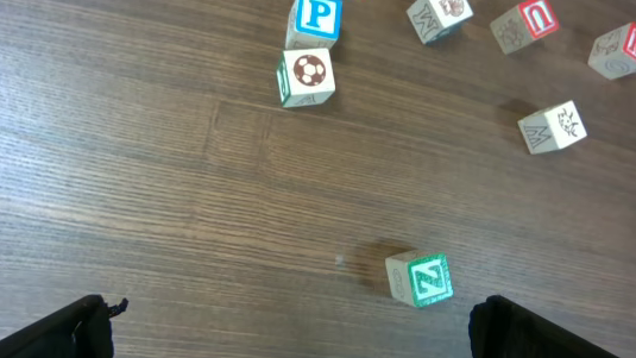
After going 4 inches forward, am I still short of the arch-letter cube @ (441,10)? (Y/N)
Answer: Y
left or right for the arch-letter cube @ (441,10)
Answer: Right
how far in front of the tool tip is the pale cube @ (552,129), along the approach
Answer: Around 8.2 inches
